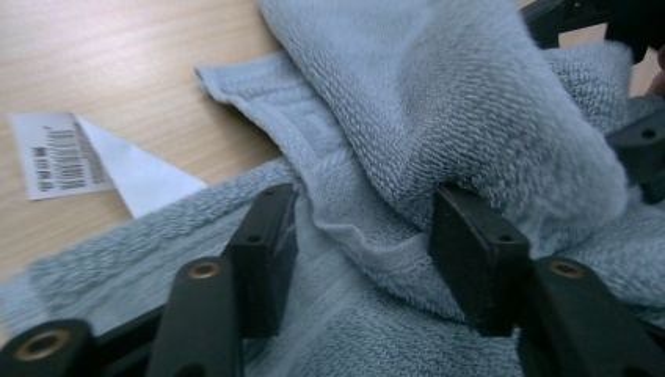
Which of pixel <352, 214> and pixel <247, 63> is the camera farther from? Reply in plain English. Of pixel <352, 214> and pixel <247, 63>, the one farther from the camera is pixel <247, 63>.
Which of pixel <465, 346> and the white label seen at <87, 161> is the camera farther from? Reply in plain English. Of pixel <465, 346> and the white label seen at <87, 161>, the one farther from the camera is the white label seen at <87, 161>.
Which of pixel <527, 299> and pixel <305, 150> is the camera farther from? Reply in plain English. Of pixel <527, 299> and pixel <305, 150>, the one farther from the camera is pixel <305, 150>.
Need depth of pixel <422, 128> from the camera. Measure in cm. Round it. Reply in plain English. The distance between the lens and pixel <422, 128> is 10cm.
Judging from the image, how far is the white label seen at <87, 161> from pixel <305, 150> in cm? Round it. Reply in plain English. The actual distance between the white label seen at <87, 161> and pixel <305, 150> is close to 8cm.
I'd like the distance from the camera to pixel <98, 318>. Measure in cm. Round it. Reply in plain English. The distance from the camera to pixel <98, 318> is 8cm.
